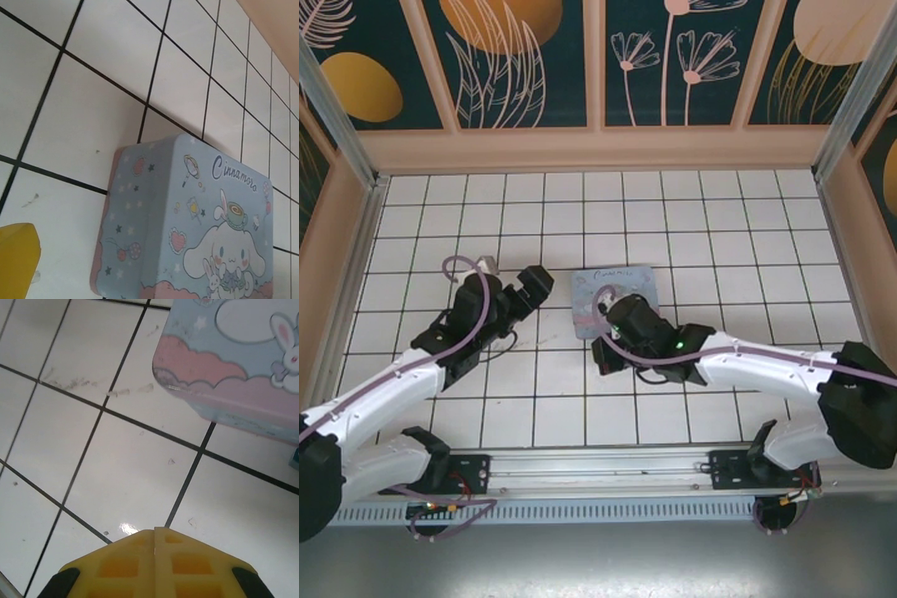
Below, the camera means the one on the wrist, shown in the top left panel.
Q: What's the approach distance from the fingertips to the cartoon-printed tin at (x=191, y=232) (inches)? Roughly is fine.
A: 3 inches ahead.
